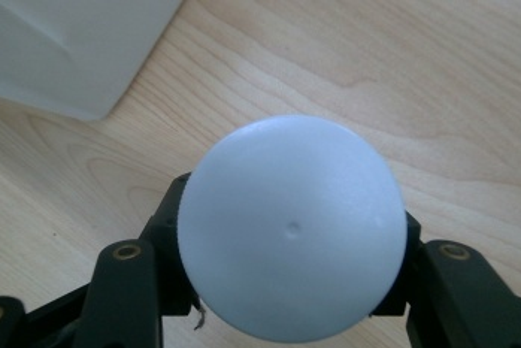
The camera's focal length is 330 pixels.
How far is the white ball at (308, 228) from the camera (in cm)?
6.8
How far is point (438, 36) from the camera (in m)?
0.174
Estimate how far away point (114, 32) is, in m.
0.143
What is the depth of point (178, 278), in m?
0.079
